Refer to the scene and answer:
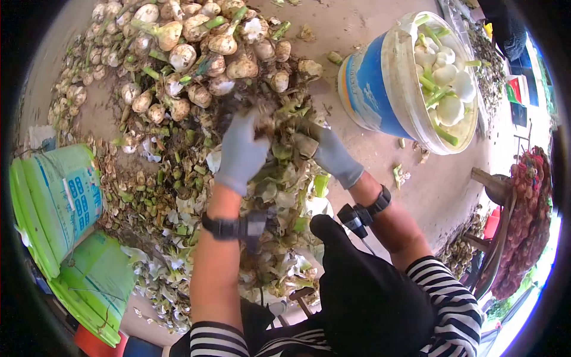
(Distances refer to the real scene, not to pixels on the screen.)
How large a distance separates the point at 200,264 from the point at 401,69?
1.314 ft

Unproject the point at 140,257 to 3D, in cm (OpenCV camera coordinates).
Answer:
(-48.2, 27.9, 39.9)

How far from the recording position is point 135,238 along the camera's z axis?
412 mm

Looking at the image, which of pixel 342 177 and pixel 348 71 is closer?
pixel 342 177

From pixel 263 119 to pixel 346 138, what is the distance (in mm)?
249

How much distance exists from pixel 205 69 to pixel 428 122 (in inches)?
13.68

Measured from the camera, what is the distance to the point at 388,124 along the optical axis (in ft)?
0.969

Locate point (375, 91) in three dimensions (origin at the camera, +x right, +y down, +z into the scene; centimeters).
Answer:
(14.9, -13.9, 26.4)

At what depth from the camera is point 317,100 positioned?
0.408m

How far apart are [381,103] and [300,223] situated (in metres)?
0.301

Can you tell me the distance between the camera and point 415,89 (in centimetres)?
16.9

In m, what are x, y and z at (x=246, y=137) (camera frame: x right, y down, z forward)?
(-0.062, -0.052, 0.268)

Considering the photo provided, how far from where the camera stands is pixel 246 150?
0.883 ft

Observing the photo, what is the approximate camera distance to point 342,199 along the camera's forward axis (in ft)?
1.623

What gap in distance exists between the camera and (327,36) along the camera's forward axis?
36.4cm

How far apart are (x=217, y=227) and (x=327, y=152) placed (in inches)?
8.07

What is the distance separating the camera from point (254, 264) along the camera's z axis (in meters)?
0.370

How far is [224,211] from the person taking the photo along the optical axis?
25.5 cm

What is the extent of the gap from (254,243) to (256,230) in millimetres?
114
